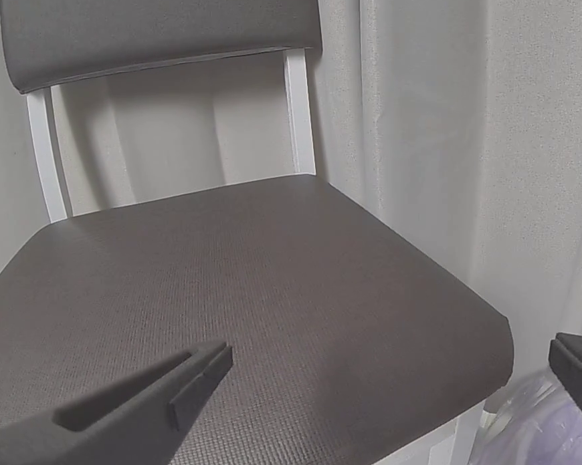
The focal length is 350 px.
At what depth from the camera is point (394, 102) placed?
287mm

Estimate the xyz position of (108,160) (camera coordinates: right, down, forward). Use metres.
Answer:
(-0.257, -0.091, 0.464)

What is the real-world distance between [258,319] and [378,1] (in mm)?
257

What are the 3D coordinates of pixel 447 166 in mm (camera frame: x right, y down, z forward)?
(168, -70, 344)

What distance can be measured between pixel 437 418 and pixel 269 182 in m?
0.348

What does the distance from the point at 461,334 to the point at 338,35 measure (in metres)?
0.334

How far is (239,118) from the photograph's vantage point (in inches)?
19.47

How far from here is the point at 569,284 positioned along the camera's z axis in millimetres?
334

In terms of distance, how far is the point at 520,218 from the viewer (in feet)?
1.149

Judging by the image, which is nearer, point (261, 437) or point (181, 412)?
point (181, 412)

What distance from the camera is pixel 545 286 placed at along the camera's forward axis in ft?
1.170

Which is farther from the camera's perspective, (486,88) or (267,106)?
(267,106)

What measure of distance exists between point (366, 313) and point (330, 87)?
0.303m

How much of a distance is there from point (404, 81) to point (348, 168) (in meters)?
0.164

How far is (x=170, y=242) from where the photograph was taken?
0.317 meters

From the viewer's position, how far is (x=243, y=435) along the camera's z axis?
147mm

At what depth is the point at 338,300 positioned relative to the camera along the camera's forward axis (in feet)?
0.705

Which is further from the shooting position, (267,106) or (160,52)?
(267,106)

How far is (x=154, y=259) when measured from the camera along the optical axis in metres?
0.292

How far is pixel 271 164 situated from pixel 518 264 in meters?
0.375

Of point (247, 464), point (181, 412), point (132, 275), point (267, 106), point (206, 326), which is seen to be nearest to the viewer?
point (181, 412)

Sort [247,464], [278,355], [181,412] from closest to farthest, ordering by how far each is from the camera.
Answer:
1. [181,412]
2. [247,464]
3. [278,355]

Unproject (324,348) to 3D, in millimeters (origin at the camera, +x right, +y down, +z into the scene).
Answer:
(16, 61, 182)
